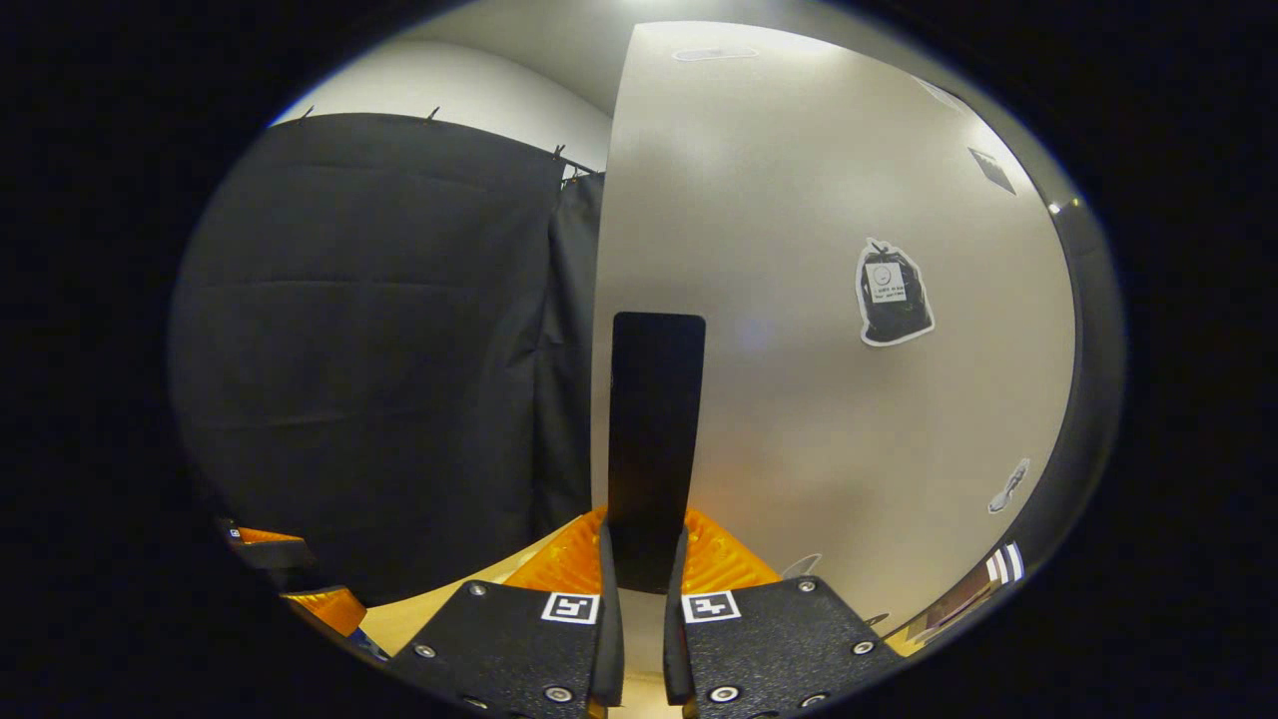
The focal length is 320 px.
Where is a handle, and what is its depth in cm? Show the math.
Pixel: (654, 398)
Edges: (609, 451), (694, 455)
Apparent size = √((694 − 609)² + (455 − 451)²) = 85 px
True size ≈ 3.4 cm
Distance from the camera = focal length × true size / apparent size = 320 × 3.4 / 85 = 12.8 cm
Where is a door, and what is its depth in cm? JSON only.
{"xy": [799, 249], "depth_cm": 14.3}
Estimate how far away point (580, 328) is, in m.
0.866
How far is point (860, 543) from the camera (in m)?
0.137
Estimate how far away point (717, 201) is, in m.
0.152
